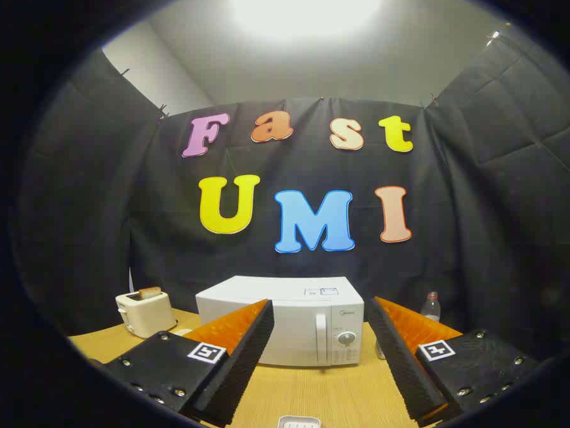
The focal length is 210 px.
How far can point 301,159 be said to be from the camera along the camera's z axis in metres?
0.926

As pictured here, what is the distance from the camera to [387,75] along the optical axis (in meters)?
1.446

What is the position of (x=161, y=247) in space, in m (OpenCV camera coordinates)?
(-0.624, 0.179, 0.886)

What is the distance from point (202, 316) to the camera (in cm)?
41.7

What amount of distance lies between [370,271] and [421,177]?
56.2cm

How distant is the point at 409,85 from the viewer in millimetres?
1439

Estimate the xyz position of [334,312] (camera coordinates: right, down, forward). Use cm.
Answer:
(9.3, 23.2, 37.4)

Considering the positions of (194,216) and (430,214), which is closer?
(430,214)

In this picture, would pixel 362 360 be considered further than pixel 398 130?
No

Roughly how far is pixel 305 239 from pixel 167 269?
0.692 meters

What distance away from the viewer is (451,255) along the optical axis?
66.3 centimetres

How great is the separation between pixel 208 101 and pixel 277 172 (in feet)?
6.769

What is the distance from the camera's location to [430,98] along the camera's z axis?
2.873 feet

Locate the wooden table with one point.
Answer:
(323, 389)

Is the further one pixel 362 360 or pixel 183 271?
pixel 183 271

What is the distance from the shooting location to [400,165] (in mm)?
863

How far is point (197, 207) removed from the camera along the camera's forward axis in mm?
931

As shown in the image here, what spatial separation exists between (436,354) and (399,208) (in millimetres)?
890
